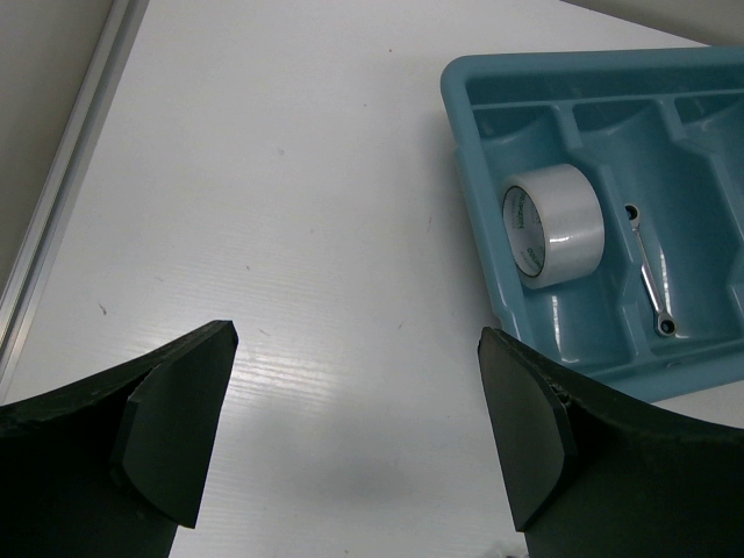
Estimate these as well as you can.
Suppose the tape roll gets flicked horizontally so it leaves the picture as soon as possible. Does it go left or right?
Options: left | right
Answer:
right
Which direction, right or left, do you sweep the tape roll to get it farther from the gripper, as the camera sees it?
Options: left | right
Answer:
right
